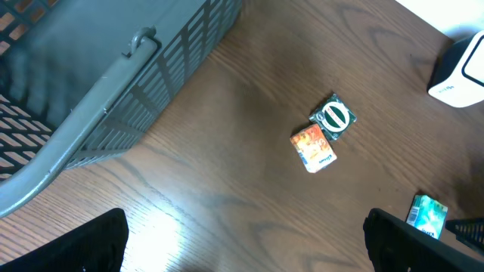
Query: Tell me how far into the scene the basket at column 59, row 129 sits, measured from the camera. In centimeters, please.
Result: About 16.7 cm
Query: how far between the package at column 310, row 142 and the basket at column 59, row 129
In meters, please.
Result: About 0.357 m
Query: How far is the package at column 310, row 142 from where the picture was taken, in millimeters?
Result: About 428 mm
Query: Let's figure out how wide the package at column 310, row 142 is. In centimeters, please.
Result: About 5.4 cm
